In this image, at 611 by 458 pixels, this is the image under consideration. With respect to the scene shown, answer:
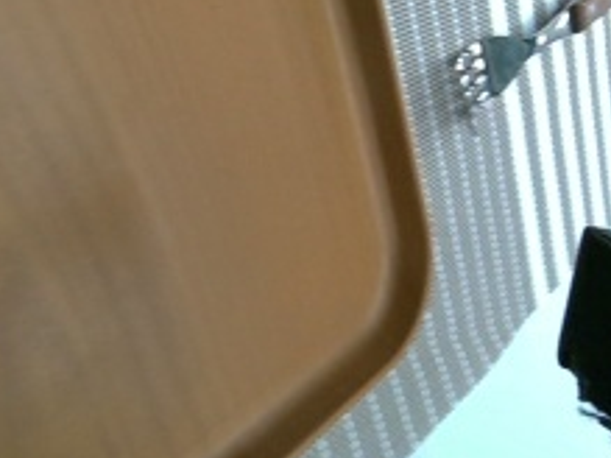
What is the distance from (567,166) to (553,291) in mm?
58

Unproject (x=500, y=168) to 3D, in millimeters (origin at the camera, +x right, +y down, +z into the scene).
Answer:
(76, -24, 256)

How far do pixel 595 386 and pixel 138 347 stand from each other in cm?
9.0

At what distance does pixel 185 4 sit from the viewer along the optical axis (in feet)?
0.449

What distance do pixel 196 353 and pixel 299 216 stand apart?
48mm

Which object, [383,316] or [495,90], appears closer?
[383,316]

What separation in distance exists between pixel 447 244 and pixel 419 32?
7.7cm

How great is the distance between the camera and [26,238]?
0.115m

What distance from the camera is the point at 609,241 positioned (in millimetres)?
92

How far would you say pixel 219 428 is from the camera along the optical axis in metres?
0.157

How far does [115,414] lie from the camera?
134 millimetres

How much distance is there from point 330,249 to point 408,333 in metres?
0.039

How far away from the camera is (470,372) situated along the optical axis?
0.834 feet

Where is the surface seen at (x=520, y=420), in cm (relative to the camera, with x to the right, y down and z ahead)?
(9.4, 8.5, 29.1)

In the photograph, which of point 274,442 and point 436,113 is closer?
point 274,442

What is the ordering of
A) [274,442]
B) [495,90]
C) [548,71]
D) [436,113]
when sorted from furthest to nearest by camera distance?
[548,71] → [495,90] → [436,113] → [274,442]

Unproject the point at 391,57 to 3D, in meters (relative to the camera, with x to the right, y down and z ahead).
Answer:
(0.024, -0.050, 0.179)

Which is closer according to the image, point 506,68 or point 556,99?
point 506,68

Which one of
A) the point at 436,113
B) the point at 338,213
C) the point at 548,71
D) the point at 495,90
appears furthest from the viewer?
the point at 548,71

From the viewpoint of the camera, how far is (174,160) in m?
0.139

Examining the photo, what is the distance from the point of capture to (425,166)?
0.719 feet

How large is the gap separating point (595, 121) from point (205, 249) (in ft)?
0.791

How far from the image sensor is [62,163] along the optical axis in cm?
11.9
